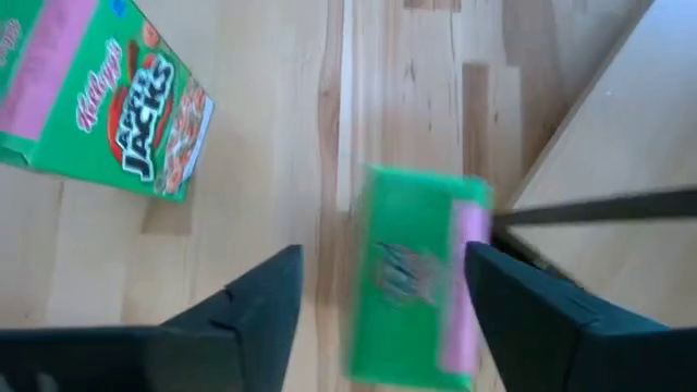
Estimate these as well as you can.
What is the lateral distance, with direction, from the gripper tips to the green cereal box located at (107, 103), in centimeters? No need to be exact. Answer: Left: 11cm
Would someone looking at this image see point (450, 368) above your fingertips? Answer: No
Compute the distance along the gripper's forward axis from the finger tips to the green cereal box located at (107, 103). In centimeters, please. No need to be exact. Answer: 5cm
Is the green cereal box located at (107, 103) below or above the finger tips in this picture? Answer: Above
